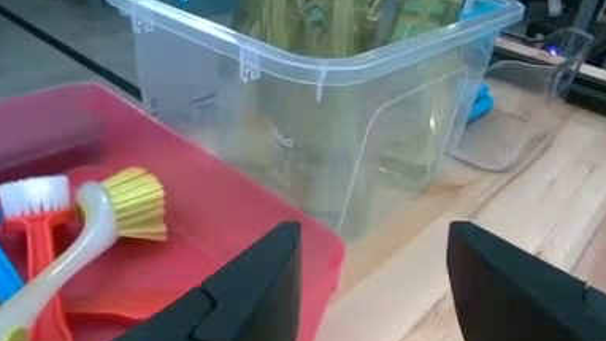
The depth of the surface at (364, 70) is 0.233 m.
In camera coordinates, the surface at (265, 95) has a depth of 0.266 m.
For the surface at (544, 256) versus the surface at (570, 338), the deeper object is the surface at (544, 256).
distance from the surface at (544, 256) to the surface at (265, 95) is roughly 0.245 m
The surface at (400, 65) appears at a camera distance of 0.256 m.
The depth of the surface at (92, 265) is 0.323 m.
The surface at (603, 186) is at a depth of 0.463 m.
